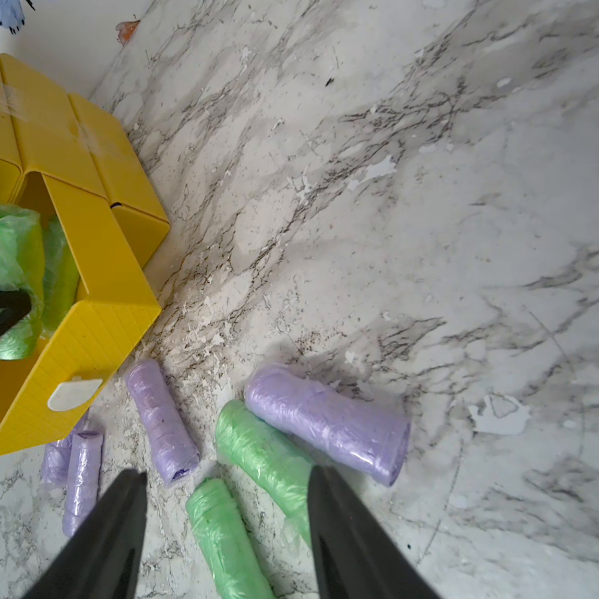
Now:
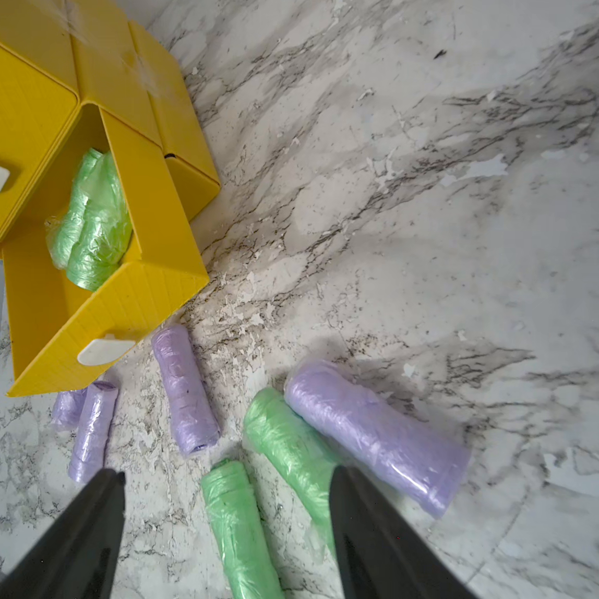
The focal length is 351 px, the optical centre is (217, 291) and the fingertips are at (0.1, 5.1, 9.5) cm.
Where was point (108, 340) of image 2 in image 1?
[75, 382]
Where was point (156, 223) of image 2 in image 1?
[104, 265]
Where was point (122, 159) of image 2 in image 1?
[66, 215]
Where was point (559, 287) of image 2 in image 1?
[452, 258]
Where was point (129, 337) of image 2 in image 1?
[95, 376]
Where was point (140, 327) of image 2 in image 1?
[105, 365]
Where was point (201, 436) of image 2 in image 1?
[180, 461]
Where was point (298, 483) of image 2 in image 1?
[268, 483]
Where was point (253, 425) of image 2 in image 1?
[223, 437]
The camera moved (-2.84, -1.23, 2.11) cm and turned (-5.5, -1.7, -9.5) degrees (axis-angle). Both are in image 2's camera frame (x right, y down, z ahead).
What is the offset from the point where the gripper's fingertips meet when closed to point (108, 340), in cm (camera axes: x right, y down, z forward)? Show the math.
Same point in image 1: (75, 382)
Lens distortion: small
Corrected for the turn = (75, 382) rotated by (5.5, 1.7, 9.5) degrees = (79, 323)
Shift in x = 79 − 108 = -29 px
Pixels from centre = 79 − 217 = -138 px
Depth = (focal length × move right − pixels from centre × move ahead) / shift = (351 × (-2.84) − (-138) × 2.11) / (-29) = (-996.84 − (-291.18)) / (-29) = -705.66 / (-29) = 24.3 cm
Right of the camera ≈ -7.5 cm
Down from the camera ≈ 3.2 cm
Offset = (right, down, depth) − fingertips = (-7.5, 3.2, 24.3) − (0.1, 5.1, 9.5) = (-7.6, -1.9, 14.8) cm
Between the fingers? no
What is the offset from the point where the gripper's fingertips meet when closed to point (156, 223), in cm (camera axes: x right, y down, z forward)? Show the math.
Same point in image 1: (104, 265)
Lens distortion: small
Corrected for the turn = (104, 265) rotated by (5.5, 1.7, 9.5) degrees = (122, 214)
Shift in x = 122 − 156 = -34 px
Pixels from centre = 122 − 217 = -95 px
Depth = (focal length × move right − pixels from centre × move ahead) / shift = (351 × (-2.84) − (-95) × 2.11) / (-34) = (-996.84 − (-200.45)) / (-34) = -796.39 / (-34) = 23.4 cm
Right of the camera ≈ -4.1 cm
Down from the camera ≈ -4.3 cm
Offset = (right, down, depth) − fingertips = (-4.1, -4.3, 23.4) − (0.1, 5.1, 9.5) = (-4.2, -9.4, 13.9) cm
Between the fingers? no
